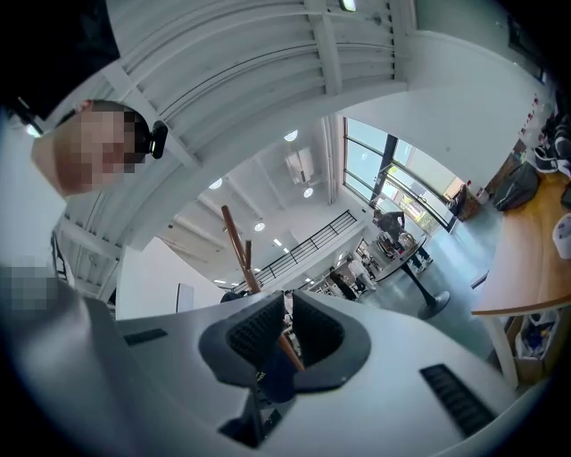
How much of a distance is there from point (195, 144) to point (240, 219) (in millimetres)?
5134

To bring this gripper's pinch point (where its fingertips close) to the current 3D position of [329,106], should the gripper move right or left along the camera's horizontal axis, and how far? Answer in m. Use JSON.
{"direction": "right", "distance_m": 0.578}

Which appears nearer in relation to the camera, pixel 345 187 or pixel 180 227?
pixel 180 227

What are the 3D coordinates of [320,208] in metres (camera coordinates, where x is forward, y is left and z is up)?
(7.261, -1.934, 0.960)

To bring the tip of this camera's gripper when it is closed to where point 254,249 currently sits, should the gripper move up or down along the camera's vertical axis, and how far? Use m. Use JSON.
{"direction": "down", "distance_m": 1.194}

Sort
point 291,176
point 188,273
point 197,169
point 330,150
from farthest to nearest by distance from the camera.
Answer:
point 291,176, point 330,150, point 188,273, point 197,169

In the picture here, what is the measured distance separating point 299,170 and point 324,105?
3.998m

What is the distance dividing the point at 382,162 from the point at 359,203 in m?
2.497

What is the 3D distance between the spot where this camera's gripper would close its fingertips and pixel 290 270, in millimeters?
6716

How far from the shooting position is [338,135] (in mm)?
4168

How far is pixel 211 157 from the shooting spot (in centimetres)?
130.1

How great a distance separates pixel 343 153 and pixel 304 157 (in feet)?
5.436

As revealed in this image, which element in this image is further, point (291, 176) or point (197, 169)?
point (291, 176)

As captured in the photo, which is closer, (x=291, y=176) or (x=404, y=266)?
(x=404, y=266)

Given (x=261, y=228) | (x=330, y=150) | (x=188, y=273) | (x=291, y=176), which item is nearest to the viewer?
(x=188, y=273)

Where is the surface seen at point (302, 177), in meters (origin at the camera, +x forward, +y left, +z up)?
(5.414, -0.719, 2.031)

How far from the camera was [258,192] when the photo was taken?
18.501 feet

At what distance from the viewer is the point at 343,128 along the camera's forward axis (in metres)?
4.011

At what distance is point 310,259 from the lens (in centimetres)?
640.6

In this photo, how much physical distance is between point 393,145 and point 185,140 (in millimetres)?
4631

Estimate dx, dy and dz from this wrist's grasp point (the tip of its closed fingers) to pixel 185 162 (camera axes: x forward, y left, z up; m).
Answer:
(1.029, 1.040, 0.718)

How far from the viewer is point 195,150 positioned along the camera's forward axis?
1.267 metres

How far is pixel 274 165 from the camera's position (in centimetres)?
506.7

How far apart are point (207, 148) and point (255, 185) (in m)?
4.116

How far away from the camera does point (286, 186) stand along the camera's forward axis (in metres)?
6.072

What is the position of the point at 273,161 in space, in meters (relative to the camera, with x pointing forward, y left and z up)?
(4.908, 0.472, 2.504)

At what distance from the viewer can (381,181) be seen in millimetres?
4021
